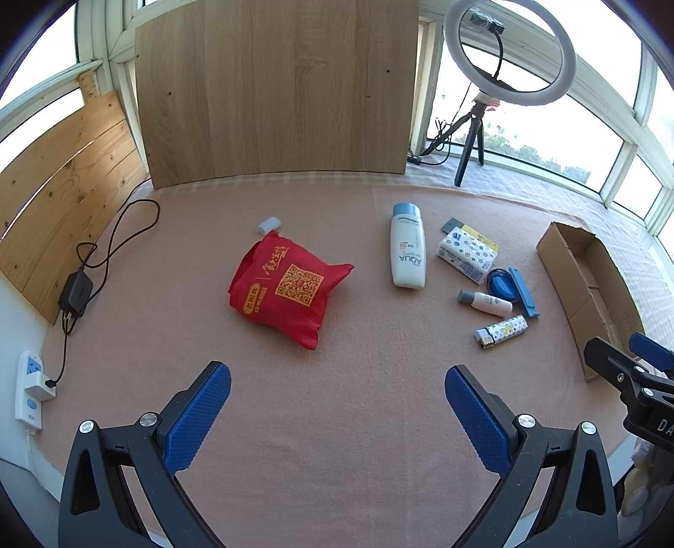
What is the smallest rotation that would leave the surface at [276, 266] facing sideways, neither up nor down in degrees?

75°

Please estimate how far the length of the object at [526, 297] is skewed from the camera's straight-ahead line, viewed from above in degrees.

13°

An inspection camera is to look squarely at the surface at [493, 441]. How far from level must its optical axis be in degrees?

3°

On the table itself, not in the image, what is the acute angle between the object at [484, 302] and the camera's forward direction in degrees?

69°

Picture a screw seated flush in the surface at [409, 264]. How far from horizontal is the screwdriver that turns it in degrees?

81°

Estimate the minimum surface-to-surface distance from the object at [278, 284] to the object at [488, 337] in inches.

6.0 inches

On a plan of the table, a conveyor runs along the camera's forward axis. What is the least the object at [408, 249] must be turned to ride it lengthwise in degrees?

5°

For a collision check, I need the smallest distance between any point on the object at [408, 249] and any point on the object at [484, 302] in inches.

1.8 inches

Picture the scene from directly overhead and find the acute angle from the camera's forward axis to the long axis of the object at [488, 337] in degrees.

76°

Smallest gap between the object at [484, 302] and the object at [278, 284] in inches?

5.1 inches

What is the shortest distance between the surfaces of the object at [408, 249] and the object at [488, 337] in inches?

3.2 inches

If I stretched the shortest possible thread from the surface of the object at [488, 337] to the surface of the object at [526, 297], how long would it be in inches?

0.4 inches

